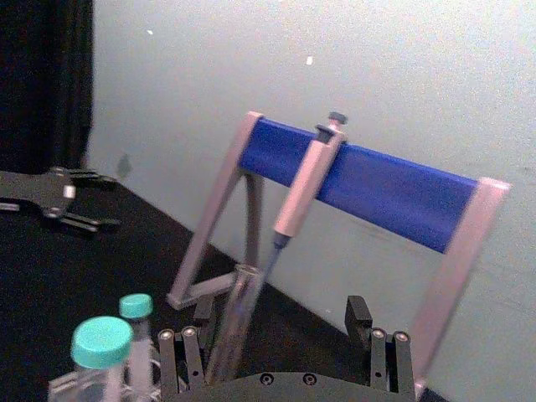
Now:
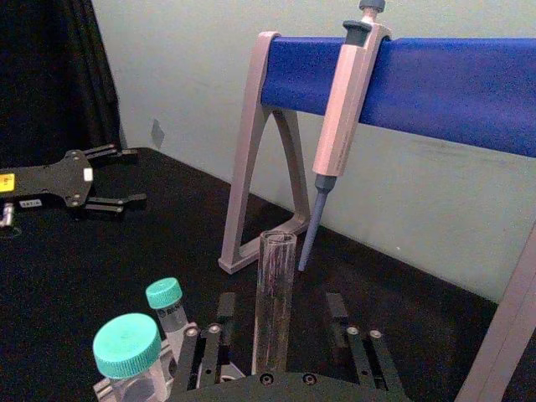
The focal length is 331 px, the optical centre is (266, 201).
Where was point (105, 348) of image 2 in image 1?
[86, 338]
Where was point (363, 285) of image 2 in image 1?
[294, 338]
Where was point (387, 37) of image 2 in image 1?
[345, 142]
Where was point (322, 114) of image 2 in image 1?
[288, 186]
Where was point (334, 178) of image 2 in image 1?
[288, 239]
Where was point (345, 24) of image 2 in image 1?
[318, 127]
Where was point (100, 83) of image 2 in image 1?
[79, 108]
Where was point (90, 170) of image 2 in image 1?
[71, 188]
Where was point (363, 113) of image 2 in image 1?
[320, 192]
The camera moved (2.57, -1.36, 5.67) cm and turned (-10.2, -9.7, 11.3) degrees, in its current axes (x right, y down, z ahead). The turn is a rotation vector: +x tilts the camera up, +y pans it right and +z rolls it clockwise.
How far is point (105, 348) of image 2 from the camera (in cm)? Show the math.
In image 1: (86, 338)
Lens distortion: small
Corrected for the turn = (86, 338) rotated by (10.2, 9.7, -11.3) degrees = (181, 290)
Shift in x = 181 − 105 = 76 px
Pixels from centre = 181 − 266 = -85 px
Depth = (focal length × move right − pixels from centre × move ahead) / shift = (331 × 2.57 − (-85) × 5.67) / 76 = (850.67 − (-481.95)) / 76 = 1332.62 / 76 = 17.5 cm
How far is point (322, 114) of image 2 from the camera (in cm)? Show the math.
In image 1: (288, 186)
Lens distortion: small
Corrected for the turn = (288, 186) rotated by (10.2, 9.7, -11.3) degrees = (337, 115)
Shift in x = 337 − 322 = 15 px
Pixels from centre = 337 − 266 = 71 px
Depth = (focal length × move right − pixels from centre × move ahead) / shift = (331 × 2.57 − 71 × 5.67) / 15 = (850.67 − 402.57) / 15 = 448.1 / 15 = 29.9 cm
